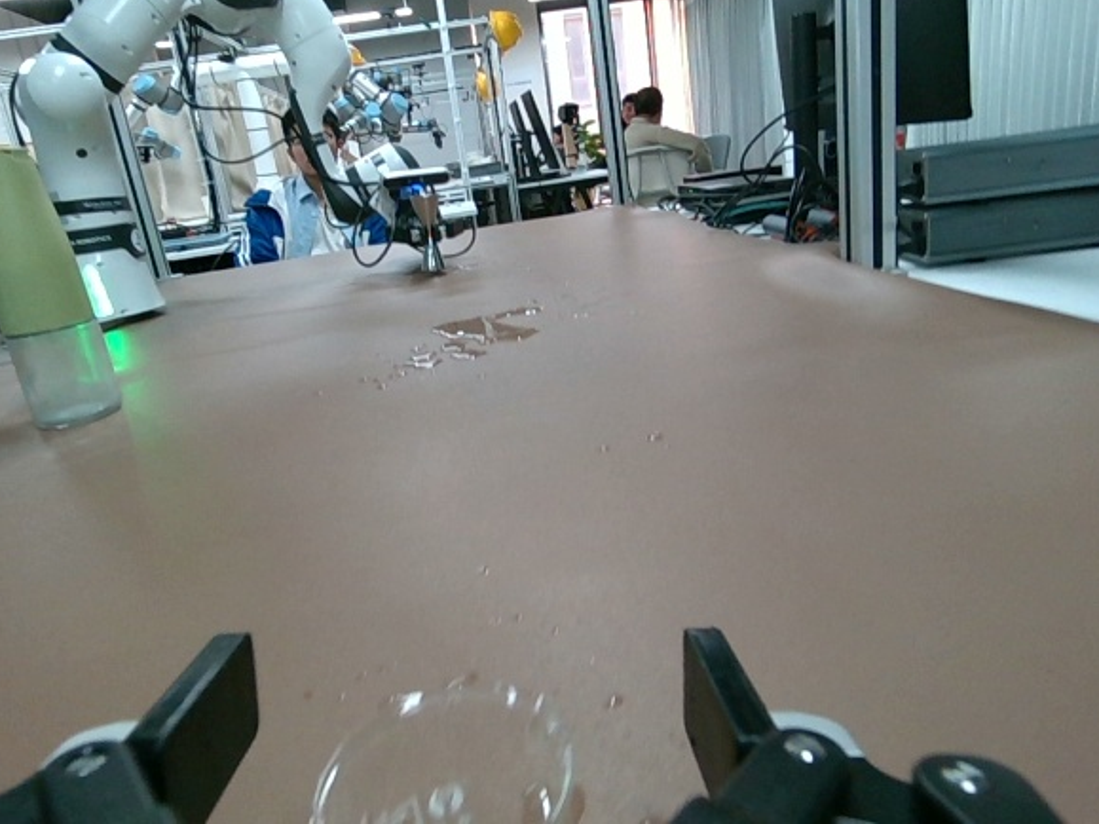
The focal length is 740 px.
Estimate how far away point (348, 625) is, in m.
0.295
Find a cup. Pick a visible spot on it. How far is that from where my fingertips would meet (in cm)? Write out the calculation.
Where the fingertips would meet: pixel (472, 638), depth ≈ 16.4 cm
Cup: pixel (460, 756), depth ≈ 22.1 cm
Forward = object depth - fingertip depth = 22.1 - 16.4 = 5.7 cm
Right of the fingertips ≈ -0.8 cm
Down from the fingertips ≈ 5.7 cm
Distance = √(forward² + right² + down²) = √(5.7² + (-0.8)² + 5.7²) = 8.1 cm
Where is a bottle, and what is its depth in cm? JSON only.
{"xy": [29, 264], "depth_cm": 59.4}
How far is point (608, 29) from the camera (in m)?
1.746
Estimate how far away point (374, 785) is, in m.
0.215
